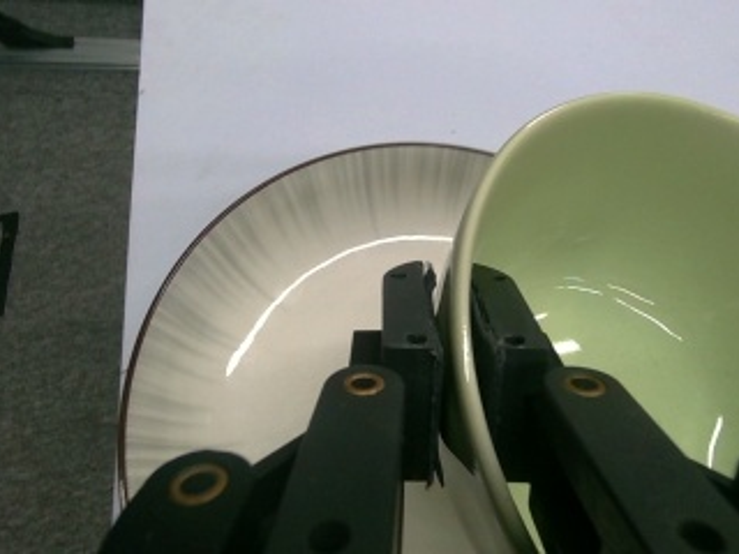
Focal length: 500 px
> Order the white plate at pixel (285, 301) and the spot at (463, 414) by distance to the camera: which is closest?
The spot at (463, 414).
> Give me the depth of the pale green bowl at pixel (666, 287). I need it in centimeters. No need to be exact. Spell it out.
Fourteen centimetres.
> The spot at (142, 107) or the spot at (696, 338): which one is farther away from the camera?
The spot at (142, 107).
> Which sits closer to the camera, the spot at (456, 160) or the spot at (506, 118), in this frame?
The spot at (456, 160).
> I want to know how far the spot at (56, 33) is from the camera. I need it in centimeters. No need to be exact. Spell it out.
Ninety-nine centimetres.
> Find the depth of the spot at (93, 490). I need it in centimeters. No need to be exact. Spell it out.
Sixty-four centimetres.
